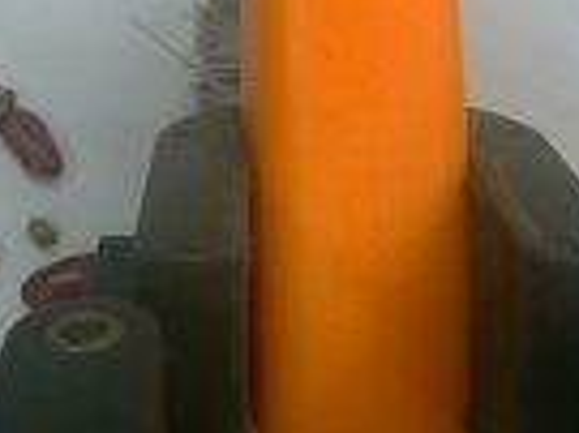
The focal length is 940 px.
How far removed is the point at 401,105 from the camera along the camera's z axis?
79mm

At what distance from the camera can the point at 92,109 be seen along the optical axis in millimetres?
174

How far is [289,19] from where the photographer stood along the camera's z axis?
79mm

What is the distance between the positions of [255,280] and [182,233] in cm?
1.0

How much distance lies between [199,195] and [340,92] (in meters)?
0.01

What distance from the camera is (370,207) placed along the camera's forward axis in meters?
0.08

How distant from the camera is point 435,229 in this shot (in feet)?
0.27

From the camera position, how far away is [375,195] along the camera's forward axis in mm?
79

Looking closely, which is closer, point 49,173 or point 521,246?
point 521,246

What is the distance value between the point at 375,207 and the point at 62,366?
1.14 inches

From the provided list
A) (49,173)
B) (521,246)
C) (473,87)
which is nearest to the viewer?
(521,246)

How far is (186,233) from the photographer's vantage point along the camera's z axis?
7.6 centimetres

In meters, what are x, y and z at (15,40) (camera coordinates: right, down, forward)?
(-0.052, -0.033, 0.174)

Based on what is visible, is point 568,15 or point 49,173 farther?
point 568,15

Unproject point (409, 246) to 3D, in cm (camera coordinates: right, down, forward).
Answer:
(1.0, 0.3, 8.0)

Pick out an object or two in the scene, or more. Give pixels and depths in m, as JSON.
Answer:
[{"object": "brush handle", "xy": [353, 70], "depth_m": 0.079}]

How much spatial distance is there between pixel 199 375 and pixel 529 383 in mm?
27

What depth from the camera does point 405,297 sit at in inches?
3.18
